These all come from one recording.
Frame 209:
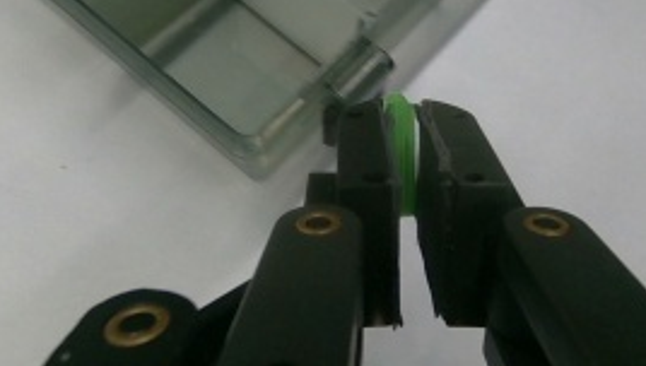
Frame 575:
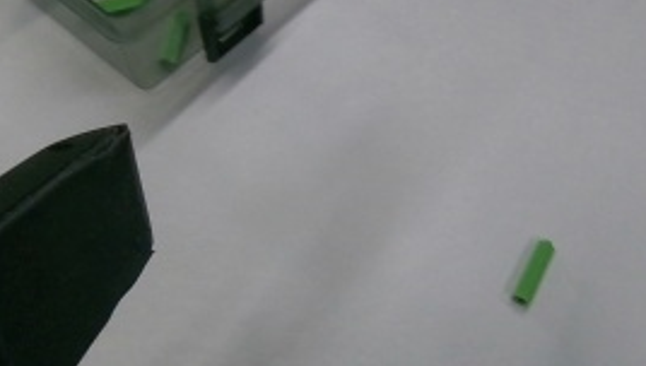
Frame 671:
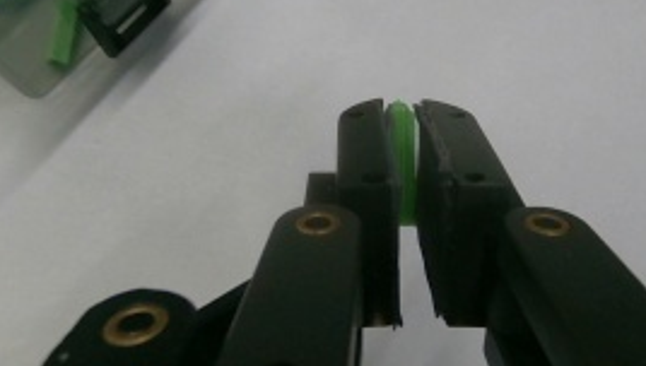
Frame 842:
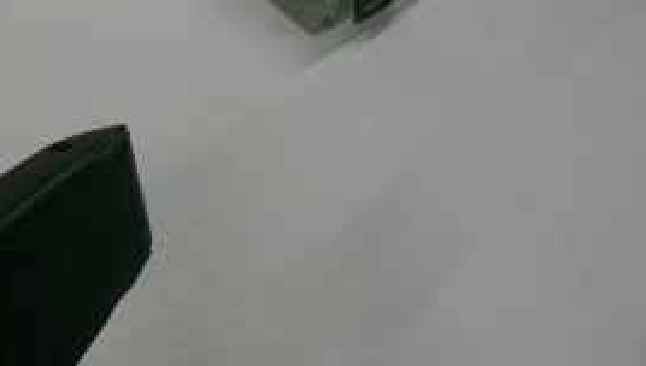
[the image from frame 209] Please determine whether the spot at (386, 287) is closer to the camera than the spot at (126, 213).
yes
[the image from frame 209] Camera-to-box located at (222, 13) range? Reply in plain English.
Measured from the camera, the box located at (222, 13) is 7.5 inches away.
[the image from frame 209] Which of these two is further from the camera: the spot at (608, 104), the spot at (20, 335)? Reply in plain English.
Of the spot at (608, 104) and the spot at (20, 335), the one farther from the camera is the spot at (608, 104).
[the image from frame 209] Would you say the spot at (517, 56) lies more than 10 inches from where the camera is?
no
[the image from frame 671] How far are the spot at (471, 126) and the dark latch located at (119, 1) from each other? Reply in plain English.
As the crow flies, the spot at (471, 126) to the dark latch located at (119, 1) is 4.2 inches.
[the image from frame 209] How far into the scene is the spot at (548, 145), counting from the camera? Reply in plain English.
Looking through the camera, the spot at (548, 145) is about 7.1 inches away.
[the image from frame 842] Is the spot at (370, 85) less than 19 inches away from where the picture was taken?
yes
